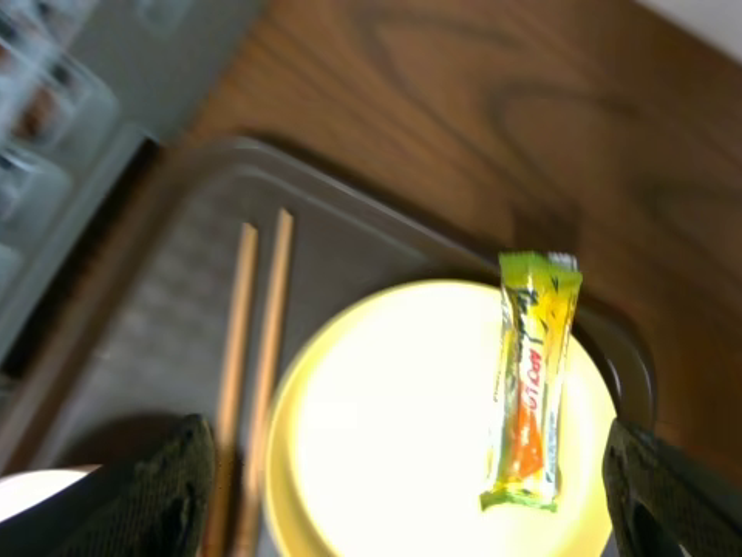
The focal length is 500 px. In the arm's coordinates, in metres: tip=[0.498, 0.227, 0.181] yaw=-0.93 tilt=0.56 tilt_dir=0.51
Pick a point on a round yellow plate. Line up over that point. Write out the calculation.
Round yellow plate: pixel (381, 410)
Spot straight below the gripper: (376, 379)
Gap right in the picture ≈ 0.002 m
Gap up in the picture ≈ -0.017 m
Picture right, in the arm's axes = (cos(yaw), sin(yaw)) = (cos(-0.93), sin(-0.93)) = (0.598, -0.802)
Picture up, in the arm's axes = (-sin(yaw), cos(yaw)) = (0.802, 0.598)
Move = gap right × picture right + gap up × picture up = 0.002 × (0.598, -0.802) + (-0.017) × (0.802, 0.598) = (-0.012, -0.012) m
New position = tip + move = (0.498, 0.227) + (-0.012, -0.012) = (0.486, 0.215) m
Length of the move = √((-0.012)² + (-0.012)²) = 0.017 m
Lined up before the move (within 0.02 m)? 0.017 < 0.02, so yes
